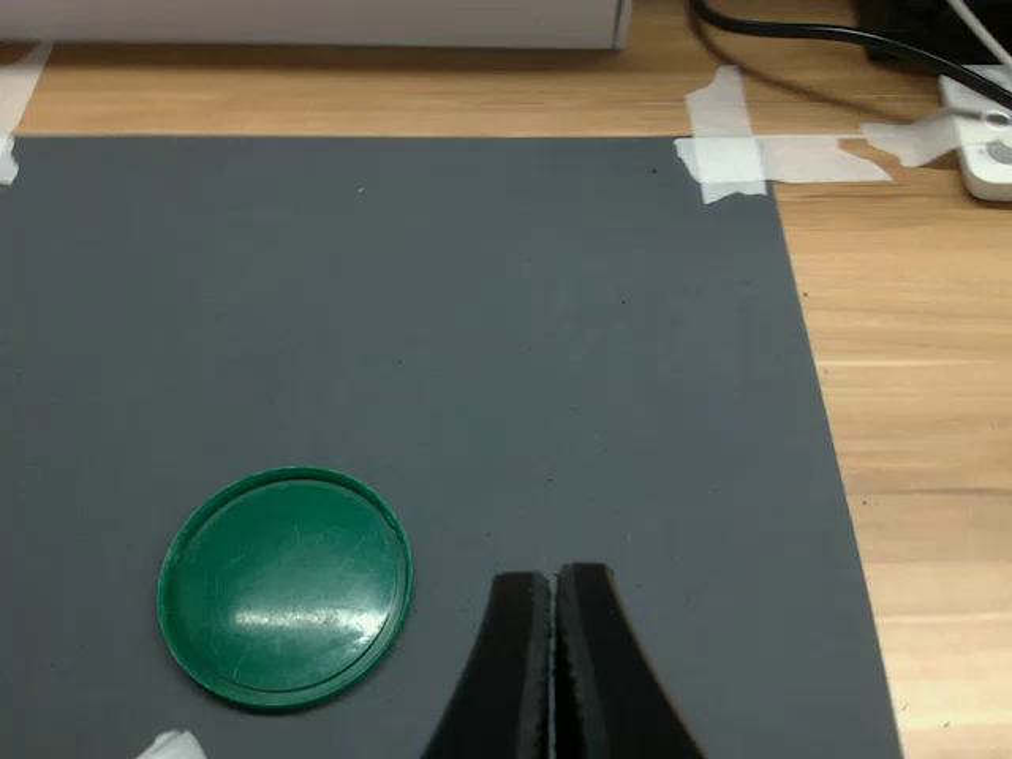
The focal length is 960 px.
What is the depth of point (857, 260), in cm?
42.7
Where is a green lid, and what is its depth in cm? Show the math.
Position in the image: (286, 577)
Edges: (158, 588), (410, 588)
Apparent span = 410 - 158 = 252 px
True span ~ 8.5 cm
Distance from the camera = focal length * true span / apparent span = 960 * 8.5 / 252 = 32.4 cm
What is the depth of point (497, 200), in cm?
45.0
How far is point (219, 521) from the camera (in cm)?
35.2
